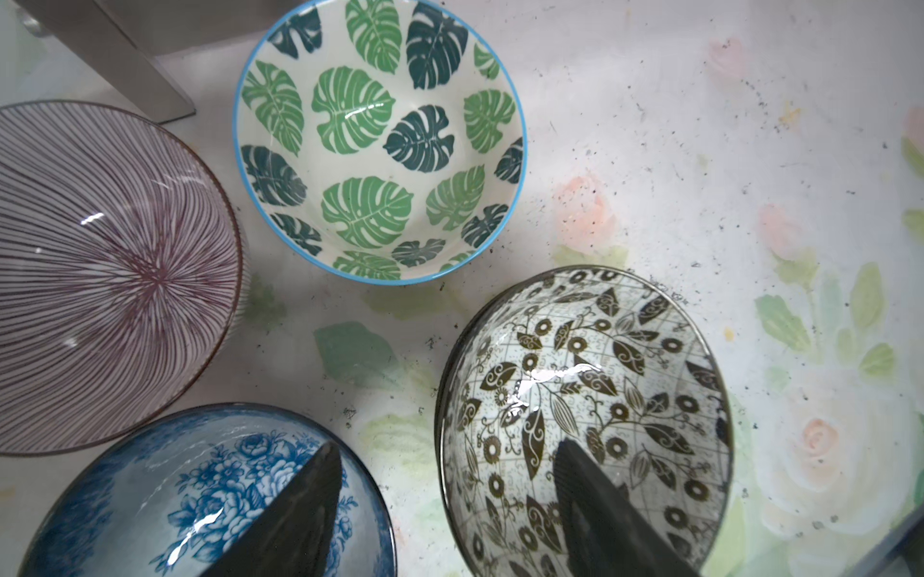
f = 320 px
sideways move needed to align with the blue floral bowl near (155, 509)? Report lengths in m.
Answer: 0.122 metres to the left
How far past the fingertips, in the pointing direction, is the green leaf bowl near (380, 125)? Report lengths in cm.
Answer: 13.9 centimetres
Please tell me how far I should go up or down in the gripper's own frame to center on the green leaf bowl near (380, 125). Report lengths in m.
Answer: 0.078 metres up
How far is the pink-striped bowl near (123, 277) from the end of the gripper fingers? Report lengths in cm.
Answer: 17.1 centimetres
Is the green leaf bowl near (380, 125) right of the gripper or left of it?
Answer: Left
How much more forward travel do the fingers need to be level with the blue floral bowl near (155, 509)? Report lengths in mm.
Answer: 21 millimetres
